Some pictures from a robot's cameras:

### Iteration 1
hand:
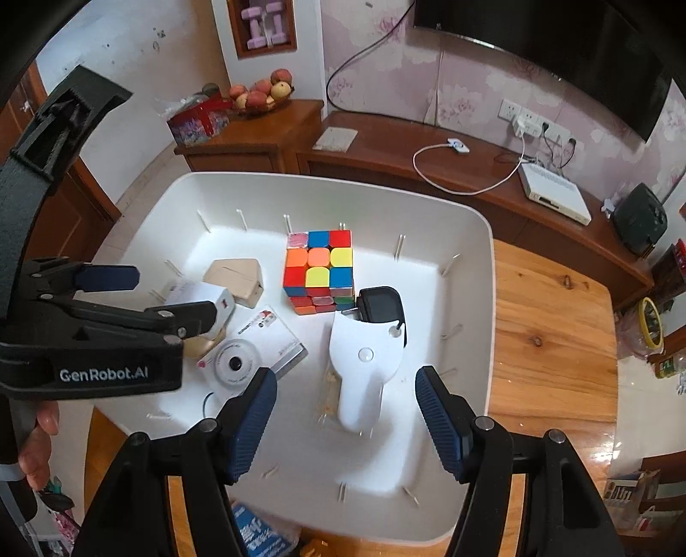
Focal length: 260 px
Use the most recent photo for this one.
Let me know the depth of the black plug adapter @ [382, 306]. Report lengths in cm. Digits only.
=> 21.6
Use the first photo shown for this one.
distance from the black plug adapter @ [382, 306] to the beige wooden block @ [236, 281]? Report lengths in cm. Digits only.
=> 13.3

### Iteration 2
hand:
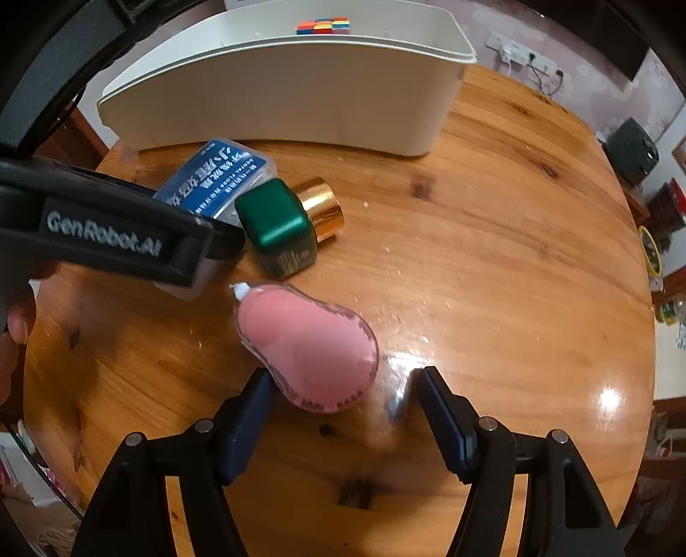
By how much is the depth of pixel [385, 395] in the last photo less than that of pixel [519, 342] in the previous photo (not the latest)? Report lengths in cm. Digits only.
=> 11.0
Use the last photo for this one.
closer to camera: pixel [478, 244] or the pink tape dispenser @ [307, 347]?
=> pink tape dispenser @ [307, 347]
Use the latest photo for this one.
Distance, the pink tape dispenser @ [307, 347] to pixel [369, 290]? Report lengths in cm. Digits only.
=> 4.4
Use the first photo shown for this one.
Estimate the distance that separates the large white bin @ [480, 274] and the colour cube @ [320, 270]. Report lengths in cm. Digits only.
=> 12.1
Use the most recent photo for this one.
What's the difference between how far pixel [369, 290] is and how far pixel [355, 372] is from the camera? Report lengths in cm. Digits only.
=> 2.7
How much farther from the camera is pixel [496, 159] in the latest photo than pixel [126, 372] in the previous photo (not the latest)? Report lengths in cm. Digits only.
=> 9.7
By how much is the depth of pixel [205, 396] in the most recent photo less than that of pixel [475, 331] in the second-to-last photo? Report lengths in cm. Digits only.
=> 5.3
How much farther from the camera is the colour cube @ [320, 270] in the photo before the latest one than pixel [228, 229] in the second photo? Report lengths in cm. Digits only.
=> 9.2
